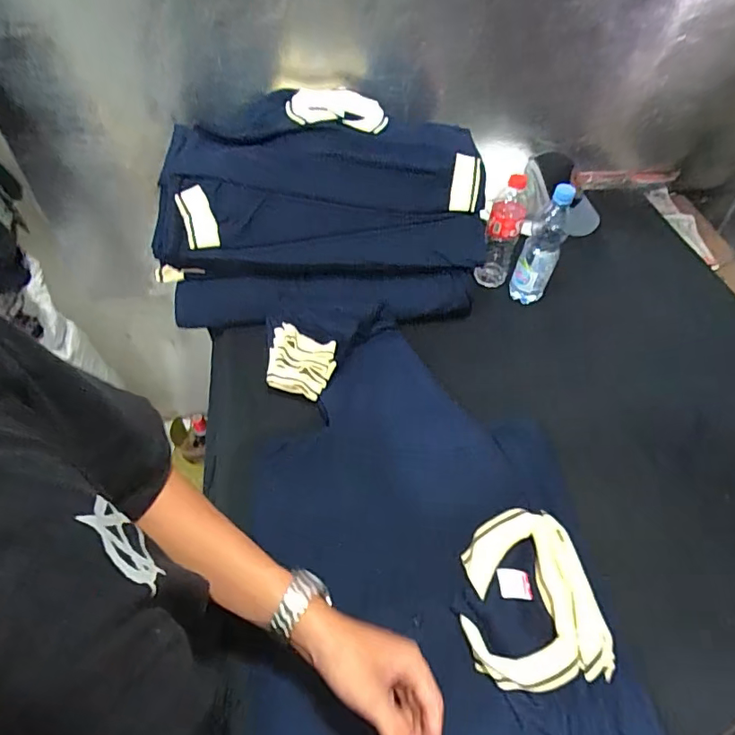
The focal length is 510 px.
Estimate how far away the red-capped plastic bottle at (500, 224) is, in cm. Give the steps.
Opposite edges: (519, 173), (486, 288)
Actual span ≈ 24.1 cm
Span in the image = √((519 − 486)² + (288 − 173)²) = 120 px
Depth = focal length × actual span / span in the image = 510 × 24.1 / 120 = 102.4 cm
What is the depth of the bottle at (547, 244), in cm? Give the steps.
Opposite edges: (569, 184), (519, 303)
Actual span ≈ 25.2 cm
Span in the image = √((569 − 519)² + (303 − 184)²) = 129 px
Depth = focal length × actual span / span in the image = 510 × 25.2 / 129 = 99.6 cm
